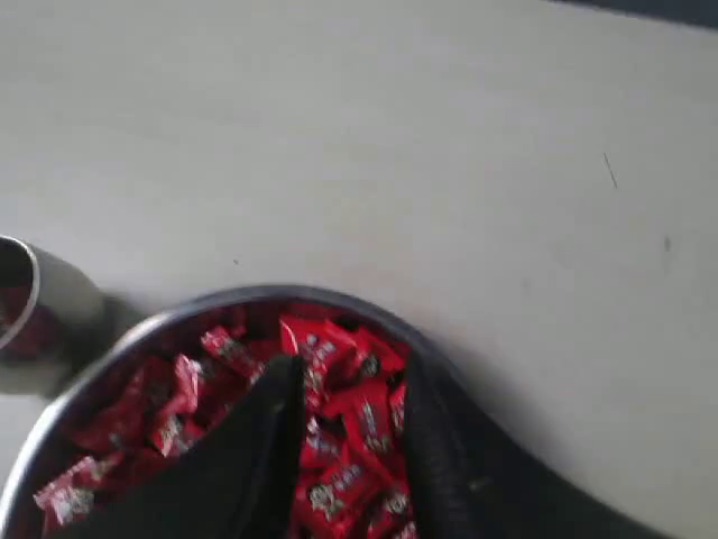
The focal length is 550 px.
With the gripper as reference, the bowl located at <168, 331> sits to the left.
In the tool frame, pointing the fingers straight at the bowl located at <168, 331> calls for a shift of 0.093m to the left and 0.067m down.
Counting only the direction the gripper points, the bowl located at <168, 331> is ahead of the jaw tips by 0.149m.
